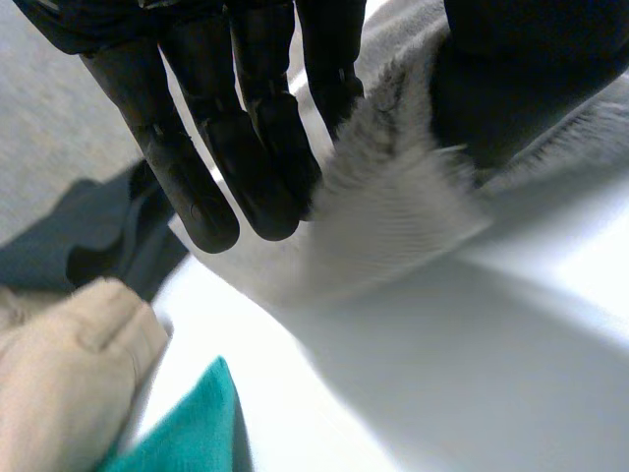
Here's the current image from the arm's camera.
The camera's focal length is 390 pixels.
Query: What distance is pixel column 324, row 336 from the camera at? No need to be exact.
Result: 0.20 m
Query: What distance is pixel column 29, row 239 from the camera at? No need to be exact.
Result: 0.38 m
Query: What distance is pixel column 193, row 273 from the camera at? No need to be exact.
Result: 0.37 m
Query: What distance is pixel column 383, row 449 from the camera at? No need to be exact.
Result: 0.15 m
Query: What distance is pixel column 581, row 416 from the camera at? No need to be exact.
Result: 0.12 m
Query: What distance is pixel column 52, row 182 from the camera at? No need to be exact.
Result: 0.55 m
